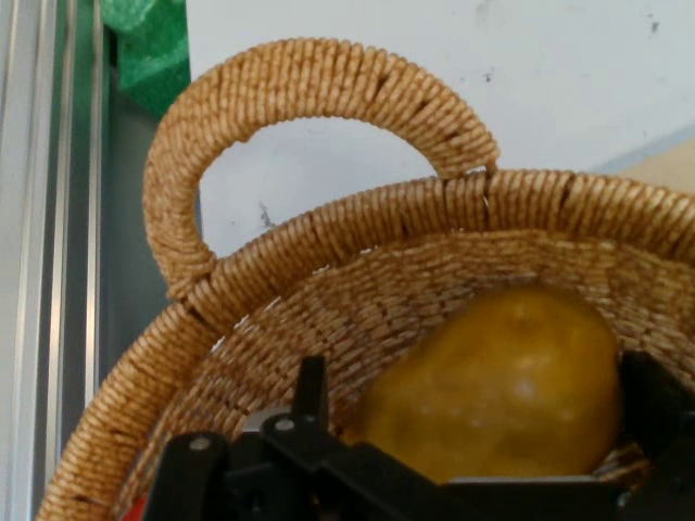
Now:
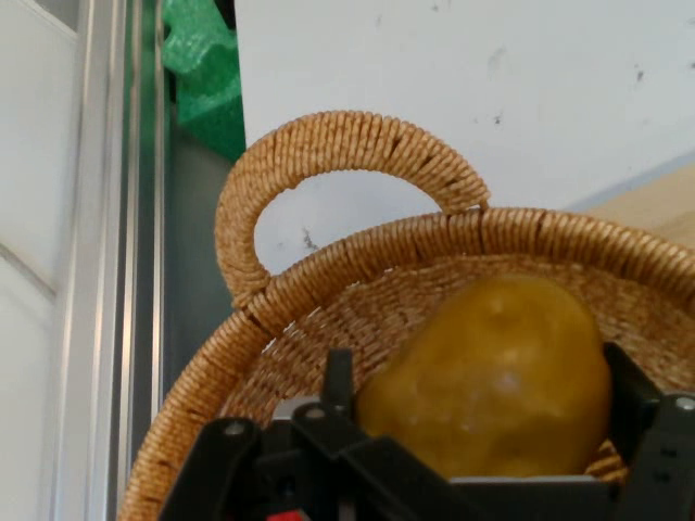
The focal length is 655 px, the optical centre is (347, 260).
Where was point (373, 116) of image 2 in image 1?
[351, 46]
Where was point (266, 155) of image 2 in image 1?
[209, 96]
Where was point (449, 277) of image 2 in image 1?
[440, 259]
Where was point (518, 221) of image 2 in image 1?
[538, 187]
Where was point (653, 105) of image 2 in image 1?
[671, 59]
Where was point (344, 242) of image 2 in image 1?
[311, 215]
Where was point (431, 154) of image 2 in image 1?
[427, 98]
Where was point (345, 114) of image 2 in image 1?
[315, 42]
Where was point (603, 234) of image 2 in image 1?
[652, 203]
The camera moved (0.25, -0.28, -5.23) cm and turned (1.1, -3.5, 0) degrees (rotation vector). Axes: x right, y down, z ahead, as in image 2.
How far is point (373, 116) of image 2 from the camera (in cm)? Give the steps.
In image 1: (351, 46)
Lens distortion: small
Without the rotation = (351, 46) rotated by (-1.1, 3.5, 0) degrees = (391, 59)
Disparity in y = 59 - 116 = -57 px
Pixels from centre = 59 - 260 = -201 px
Depth = (focal length * move down - pixels from centre * move ahead) / disparity = (655 * (-0.28) - (-201) * (-5.23)) / (-57) = (-183.4 - 1051.23) / (-57) = -1234.63 / (-57) = 21.7 cm
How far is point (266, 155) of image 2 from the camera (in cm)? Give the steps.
In image 1: (209, 96)
Lens distortion: small
Without the rotation = (209, 96) rotated by (-1.1, 3.5, 0) degrees = (251, 111)
Disparity in y = 111 - 155 = -44 px
Pixels from centre = 111 - 260 = -149 px
Depth = (focal length * move down - pixels from centre * move ahead) / disparity = (655 * (-0.28) - (-149) * (-5.23)) / (-44) = (-183.4 - 779.27) / (-44) = -962.67 / (-44) = 21.9 cm
